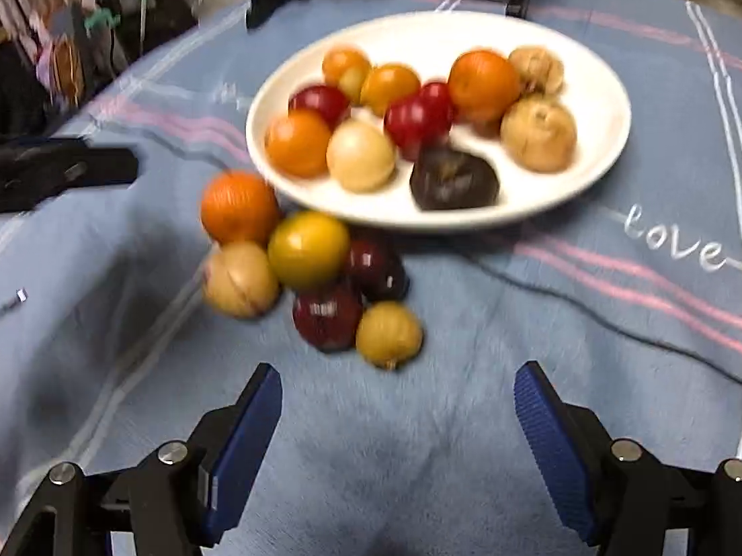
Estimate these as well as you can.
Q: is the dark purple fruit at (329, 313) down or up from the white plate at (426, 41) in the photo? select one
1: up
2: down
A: 2: down
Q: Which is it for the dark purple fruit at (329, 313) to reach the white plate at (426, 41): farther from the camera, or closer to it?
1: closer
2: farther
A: 2: farther
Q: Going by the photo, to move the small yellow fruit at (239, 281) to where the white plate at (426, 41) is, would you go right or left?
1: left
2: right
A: 2: right
